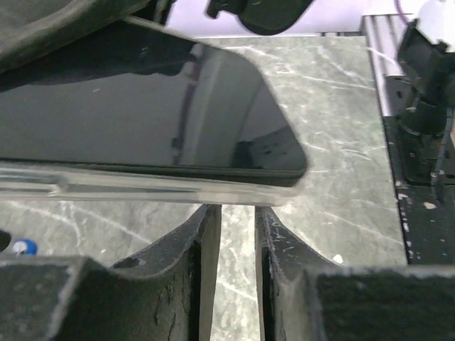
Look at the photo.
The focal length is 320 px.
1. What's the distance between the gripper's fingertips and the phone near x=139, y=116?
7.3 centimeters
